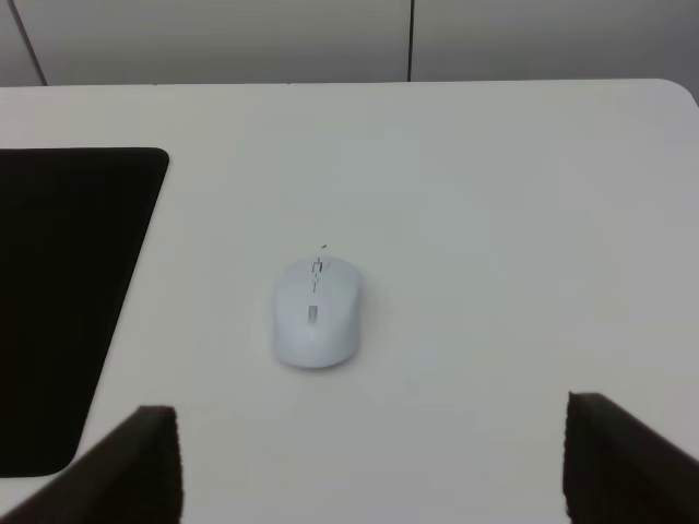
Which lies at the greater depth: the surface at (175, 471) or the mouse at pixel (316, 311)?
It's the mouse at pixel (316, 311).
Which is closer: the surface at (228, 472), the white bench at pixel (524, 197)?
The surface at (228, 472), it seems.
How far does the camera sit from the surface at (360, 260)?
Roughly 49.9 cm.
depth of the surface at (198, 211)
I'd say 53.7 cm.
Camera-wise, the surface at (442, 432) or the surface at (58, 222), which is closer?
The surface at (442, 432) sits closer.
